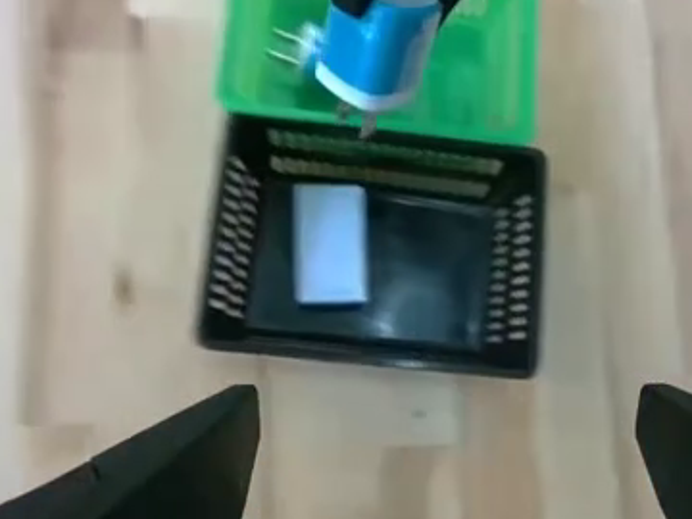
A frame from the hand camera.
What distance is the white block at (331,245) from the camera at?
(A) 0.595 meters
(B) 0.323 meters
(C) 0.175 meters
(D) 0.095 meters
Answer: (B) 0.323 meters
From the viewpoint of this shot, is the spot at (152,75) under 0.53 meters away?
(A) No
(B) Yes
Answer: (B) Yes
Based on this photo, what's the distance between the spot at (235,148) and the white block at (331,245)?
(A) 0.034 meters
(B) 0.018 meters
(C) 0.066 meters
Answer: (C) 0.066 meters
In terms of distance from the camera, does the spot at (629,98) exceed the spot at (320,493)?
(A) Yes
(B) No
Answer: (A) Yes
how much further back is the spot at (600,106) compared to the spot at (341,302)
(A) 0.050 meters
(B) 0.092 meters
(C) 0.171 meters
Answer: (A) 0.050 meters
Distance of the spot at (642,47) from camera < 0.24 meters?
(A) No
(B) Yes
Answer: (A) No
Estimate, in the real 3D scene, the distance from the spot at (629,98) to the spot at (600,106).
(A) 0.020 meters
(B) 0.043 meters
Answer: (A) 0.020 meters
